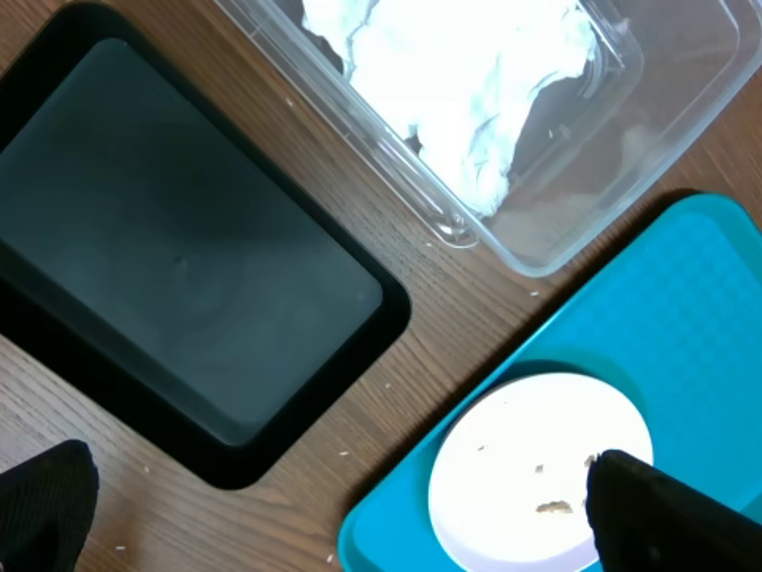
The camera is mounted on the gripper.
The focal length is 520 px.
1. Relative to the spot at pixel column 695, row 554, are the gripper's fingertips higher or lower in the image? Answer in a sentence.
In the image, the gripper's fingertips appear higher than the spot at pixel column 695, row 554.
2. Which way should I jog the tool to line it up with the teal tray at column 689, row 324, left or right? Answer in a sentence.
To reach the teal tray at column 689, row 324, the hand has to go right.
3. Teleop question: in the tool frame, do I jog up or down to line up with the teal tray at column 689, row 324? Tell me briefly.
You'd move down.
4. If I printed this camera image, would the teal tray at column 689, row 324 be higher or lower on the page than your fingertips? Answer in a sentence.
In the camera image, the teal tray at column 689, row 324 appears higher than the fingertips.
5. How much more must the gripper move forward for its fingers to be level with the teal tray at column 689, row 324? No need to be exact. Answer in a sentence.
The forward offset of the teal tray at column 689, row 324 from the gripper's fingertips along the gripper's axis is 29 cm.
